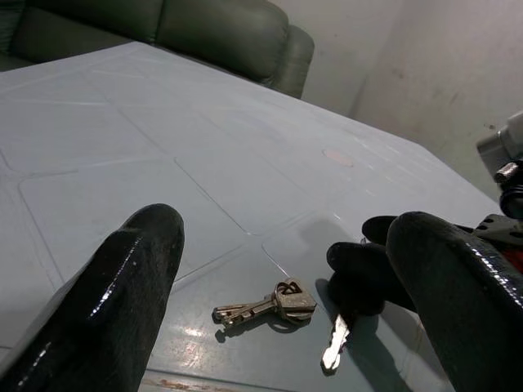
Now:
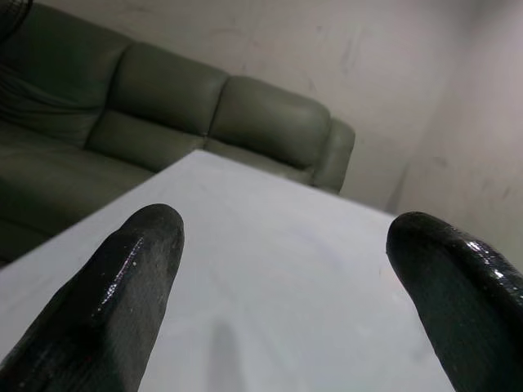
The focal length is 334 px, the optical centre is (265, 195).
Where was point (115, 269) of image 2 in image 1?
on the gripper
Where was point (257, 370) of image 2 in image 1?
[184, 201]
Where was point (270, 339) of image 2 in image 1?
[202, 182]
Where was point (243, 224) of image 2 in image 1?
[185, 103]
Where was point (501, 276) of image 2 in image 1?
on the gripper
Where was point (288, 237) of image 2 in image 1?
[233, 118]
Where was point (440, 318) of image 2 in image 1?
on the gripper
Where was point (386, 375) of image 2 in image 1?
[318, 215]
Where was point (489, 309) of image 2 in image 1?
on the gripper
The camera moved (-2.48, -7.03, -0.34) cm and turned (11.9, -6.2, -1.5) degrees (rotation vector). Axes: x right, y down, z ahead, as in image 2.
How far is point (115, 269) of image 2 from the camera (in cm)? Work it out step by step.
Match in image 1: it moves with the camera, so can't triangulate
Depth by eye ≈ 6.5 cm
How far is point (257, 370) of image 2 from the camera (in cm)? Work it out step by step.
Match in image 1: (184, 201)
Lens distortion: small
With the camera's turn undone = (184, 201) rotated by (-11.9, 6.2, 1.5) degrees = (219, 269)
Parallax in y = 269 - 370 = -101 px
Pixels from centre = 269 - 195 = 74 px
Depth = (focal length * move down - pixels from centre * move ahead) / parallax = (334 * (-7.03) - 74 * (-0.34)) / (-101) = (-2348.02 - (-25.16)) / (-101) = -2322.86 / (-101) = 23.0 cm
